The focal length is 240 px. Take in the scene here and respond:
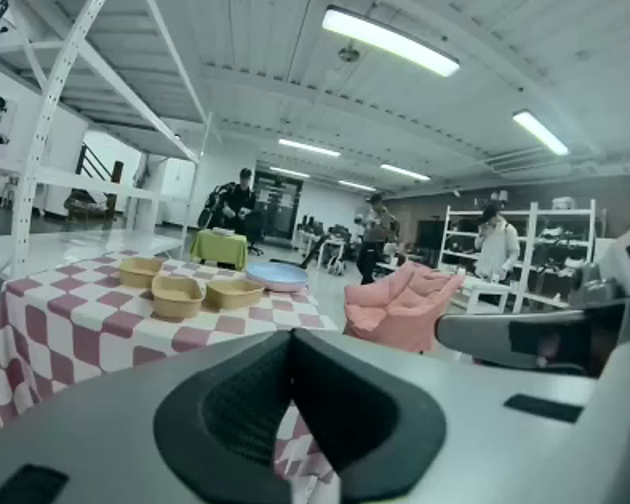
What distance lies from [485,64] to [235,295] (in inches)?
118.37

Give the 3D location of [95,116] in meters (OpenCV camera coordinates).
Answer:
(-1.394, -0.827, 1.007)

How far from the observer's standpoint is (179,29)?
160.2 cm

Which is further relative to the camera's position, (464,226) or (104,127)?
(464,226)

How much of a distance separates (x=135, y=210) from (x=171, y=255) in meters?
0.619

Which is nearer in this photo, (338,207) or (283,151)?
(283,151)

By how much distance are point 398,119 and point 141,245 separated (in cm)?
373.9

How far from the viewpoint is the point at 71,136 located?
232.4 cm

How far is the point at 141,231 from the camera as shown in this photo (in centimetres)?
211.3

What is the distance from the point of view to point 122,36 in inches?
29.09

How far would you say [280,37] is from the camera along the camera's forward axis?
1918 mm

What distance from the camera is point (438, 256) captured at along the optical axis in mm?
5139

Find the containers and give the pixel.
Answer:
(178, 293)

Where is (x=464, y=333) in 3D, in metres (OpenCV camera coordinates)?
(0.109, 0.062, 0.164)

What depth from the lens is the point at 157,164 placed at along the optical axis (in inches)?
81.27

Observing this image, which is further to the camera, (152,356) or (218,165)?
(218,165)

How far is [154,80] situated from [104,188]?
1.131 metres

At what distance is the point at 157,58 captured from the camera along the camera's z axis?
3.243ft
